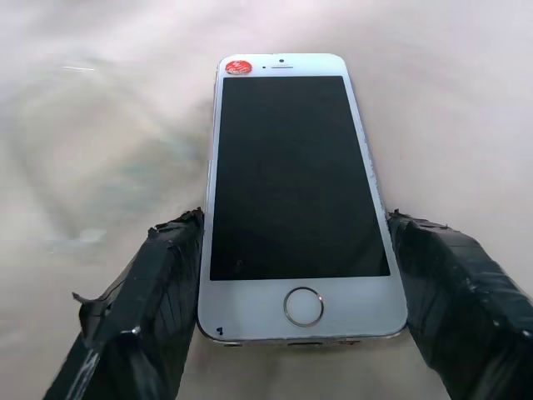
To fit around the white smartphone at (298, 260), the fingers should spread 5.4 cm.
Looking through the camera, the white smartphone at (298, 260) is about 9.2 cm away.
